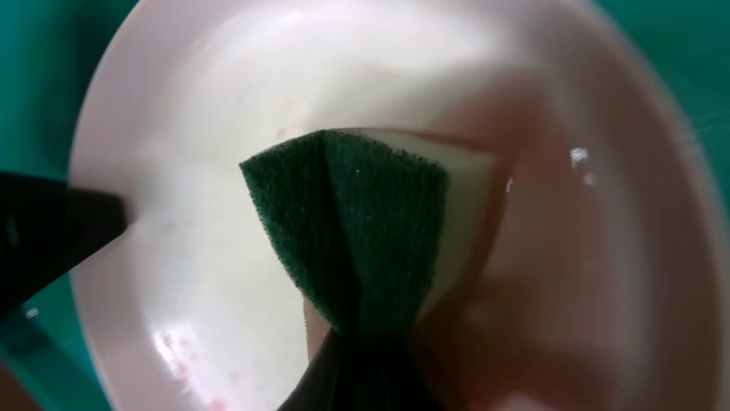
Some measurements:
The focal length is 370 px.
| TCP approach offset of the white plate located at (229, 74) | 5.3 centimeters |
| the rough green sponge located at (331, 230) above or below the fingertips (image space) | above |
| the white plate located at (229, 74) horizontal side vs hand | left |
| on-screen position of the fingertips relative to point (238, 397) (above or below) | above |
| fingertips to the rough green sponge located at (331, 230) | 3.5 centimeters |
